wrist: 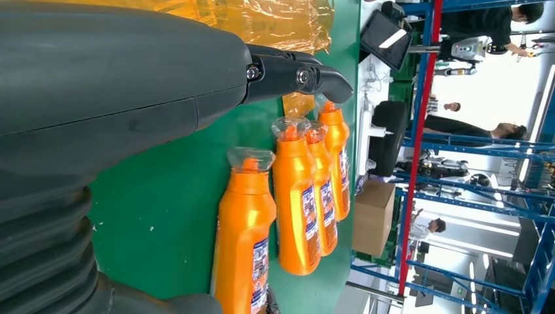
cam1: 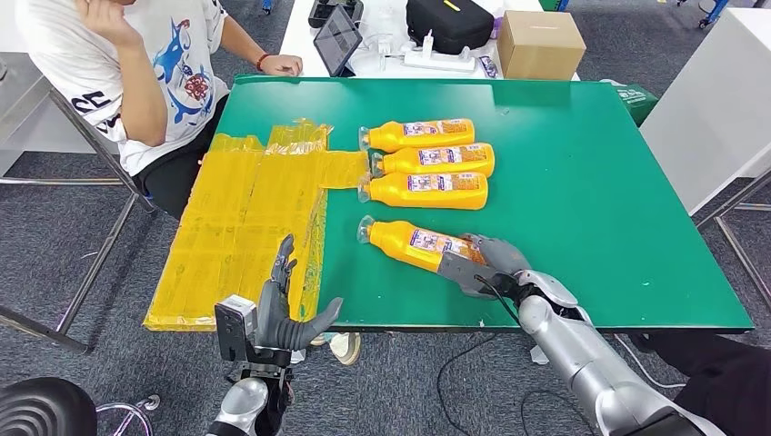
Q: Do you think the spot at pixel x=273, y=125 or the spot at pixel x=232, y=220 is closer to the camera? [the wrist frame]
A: The nearer one is the spot at pixel x=232, y=220.
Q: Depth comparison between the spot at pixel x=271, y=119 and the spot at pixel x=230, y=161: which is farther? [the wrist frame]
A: The spot at pixel x=271, y=119 is farther.
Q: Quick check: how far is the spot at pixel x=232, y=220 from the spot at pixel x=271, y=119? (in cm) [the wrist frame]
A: Straight line: 18.8 centimetres.
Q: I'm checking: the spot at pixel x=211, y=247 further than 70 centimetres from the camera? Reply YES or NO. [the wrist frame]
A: NO
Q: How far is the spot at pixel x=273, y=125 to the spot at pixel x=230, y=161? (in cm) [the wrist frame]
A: About 11.8 centimetres.
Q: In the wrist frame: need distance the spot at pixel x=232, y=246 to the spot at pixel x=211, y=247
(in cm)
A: Somewhere around 4.3 centimetres.
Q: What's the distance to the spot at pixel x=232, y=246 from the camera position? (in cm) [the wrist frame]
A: 36.6 centimetres, roughly.
